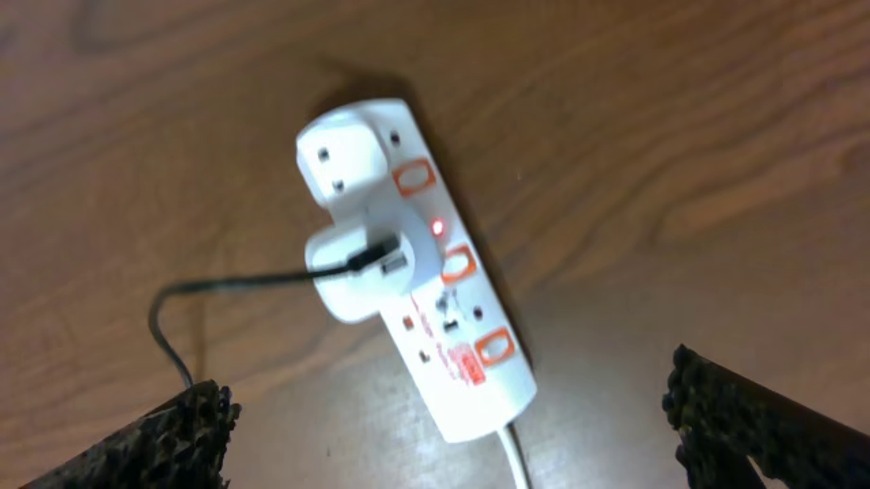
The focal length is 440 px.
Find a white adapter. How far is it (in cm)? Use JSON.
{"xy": [363, 150], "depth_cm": 24.3}
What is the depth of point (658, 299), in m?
0.268
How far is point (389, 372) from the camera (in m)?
0.295
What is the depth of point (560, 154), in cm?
26.0
